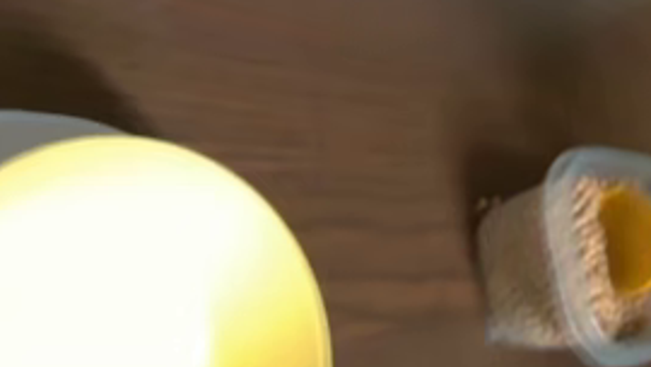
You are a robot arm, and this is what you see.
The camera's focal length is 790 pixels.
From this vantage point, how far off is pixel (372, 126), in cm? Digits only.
41.3

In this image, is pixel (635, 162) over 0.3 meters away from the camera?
yes

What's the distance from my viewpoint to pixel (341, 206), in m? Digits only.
0.383

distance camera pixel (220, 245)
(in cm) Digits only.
24.5

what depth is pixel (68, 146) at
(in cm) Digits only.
20.5

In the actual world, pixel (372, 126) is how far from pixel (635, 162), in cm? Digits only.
17.3

